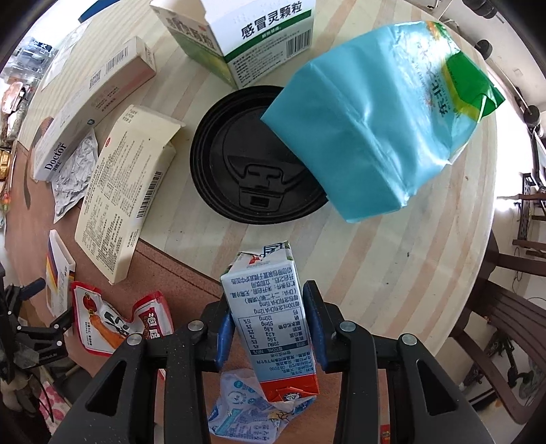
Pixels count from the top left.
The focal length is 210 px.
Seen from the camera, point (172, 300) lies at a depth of 18.7 cm.
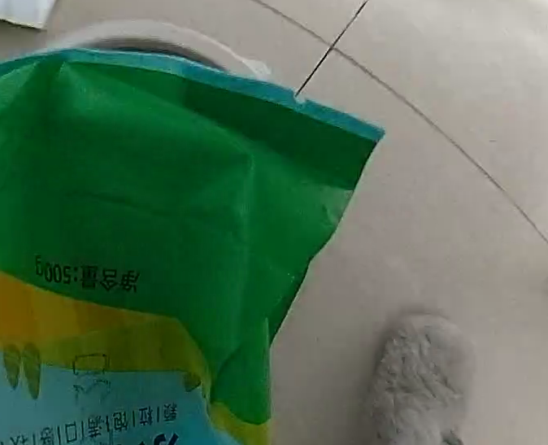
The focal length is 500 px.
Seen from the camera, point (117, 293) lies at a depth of 8.2 cm.
